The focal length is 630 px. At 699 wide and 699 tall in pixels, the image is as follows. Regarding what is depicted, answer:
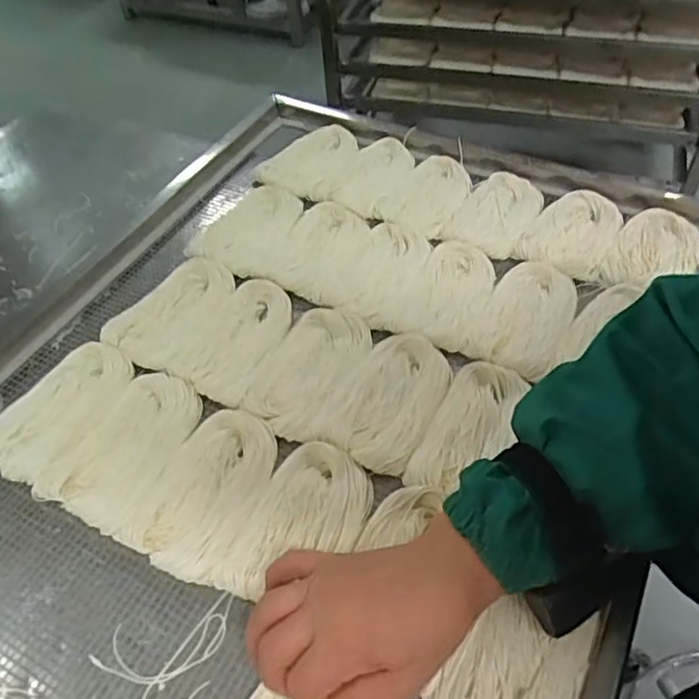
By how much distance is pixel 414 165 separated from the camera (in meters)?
0.807

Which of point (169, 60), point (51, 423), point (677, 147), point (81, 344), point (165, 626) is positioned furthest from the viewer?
point (169, 60)

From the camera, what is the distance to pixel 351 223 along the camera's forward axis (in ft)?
2.334

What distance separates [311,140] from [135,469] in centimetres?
52.2

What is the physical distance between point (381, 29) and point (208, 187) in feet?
3.712

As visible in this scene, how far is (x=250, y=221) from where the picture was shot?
0.709m

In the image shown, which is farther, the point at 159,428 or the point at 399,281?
the point at 399,281

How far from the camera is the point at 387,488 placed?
51.4 centimetres

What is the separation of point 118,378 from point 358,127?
0.481 m

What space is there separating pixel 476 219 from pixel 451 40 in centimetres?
110.5

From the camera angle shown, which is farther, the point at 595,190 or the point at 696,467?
the point at 595,190

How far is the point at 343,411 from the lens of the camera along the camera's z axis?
54.4 cm

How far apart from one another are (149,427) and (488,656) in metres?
0.323

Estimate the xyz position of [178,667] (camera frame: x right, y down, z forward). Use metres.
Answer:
(-0.116, 0.216, 0.429)

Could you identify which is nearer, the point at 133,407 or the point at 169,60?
the point at 133,407

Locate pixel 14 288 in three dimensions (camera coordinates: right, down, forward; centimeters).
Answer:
(-36.2, -6.6, 68.3)

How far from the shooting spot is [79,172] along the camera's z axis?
31.79 inches

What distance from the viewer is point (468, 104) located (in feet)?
5.477

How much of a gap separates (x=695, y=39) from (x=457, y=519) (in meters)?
1.458

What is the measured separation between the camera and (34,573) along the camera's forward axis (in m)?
0.477

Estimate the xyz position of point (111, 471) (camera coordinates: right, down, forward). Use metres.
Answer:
(-0.194, 0.099, 0.513)

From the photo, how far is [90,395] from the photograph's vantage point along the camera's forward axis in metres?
0.560

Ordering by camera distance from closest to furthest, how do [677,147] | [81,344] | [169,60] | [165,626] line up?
[165,626], [81,344], [677,147], [169,60]
